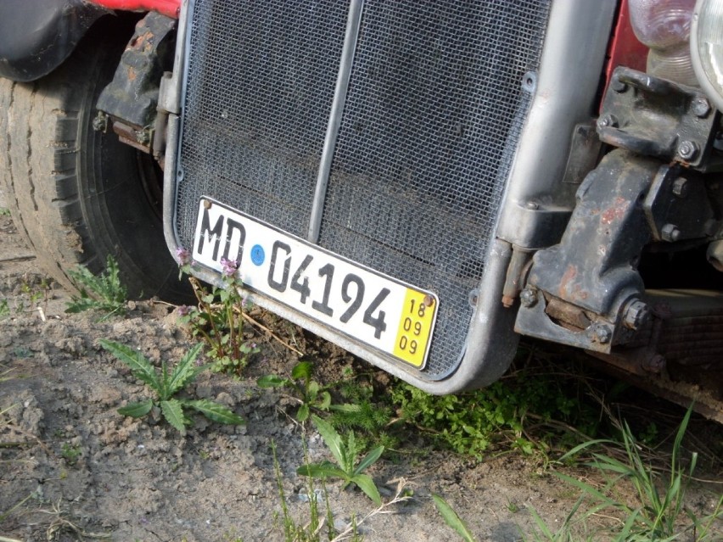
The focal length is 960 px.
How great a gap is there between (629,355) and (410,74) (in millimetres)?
811

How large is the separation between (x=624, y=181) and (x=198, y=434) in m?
1.34

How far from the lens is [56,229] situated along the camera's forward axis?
130 inches

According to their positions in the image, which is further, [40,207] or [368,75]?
[40,207]

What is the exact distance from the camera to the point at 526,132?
206 centimetres

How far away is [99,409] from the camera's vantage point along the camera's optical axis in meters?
2.56

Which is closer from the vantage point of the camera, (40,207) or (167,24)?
(167,24)

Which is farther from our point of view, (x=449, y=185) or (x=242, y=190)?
(x=242, y=190)

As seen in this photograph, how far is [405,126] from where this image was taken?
2271 millimetres

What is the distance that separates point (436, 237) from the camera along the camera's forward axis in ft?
7.54

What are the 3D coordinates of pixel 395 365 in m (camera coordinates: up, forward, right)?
(-0.24, 2.44, 0.09)

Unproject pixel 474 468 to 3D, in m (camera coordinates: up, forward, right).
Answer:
(-0.58, 2.82, 0.33)

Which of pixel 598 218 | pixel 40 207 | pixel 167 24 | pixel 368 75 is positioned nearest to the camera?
pixel 598 218

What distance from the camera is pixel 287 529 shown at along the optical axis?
6.94ft

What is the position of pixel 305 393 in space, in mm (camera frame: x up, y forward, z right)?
(-366, 2840, -168)

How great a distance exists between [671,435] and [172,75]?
6.49ft

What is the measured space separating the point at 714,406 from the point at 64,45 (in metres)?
2.18

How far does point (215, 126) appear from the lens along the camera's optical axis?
8.93ft

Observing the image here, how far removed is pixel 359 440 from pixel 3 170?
5.45 ft

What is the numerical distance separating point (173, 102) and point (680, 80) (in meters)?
1.46

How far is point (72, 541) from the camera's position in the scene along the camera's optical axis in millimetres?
2125

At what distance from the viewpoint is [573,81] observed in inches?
79.1

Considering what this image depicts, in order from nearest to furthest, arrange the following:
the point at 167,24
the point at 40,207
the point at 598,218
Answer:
the point at 598,218, the point at 167,24, the point at 40,207
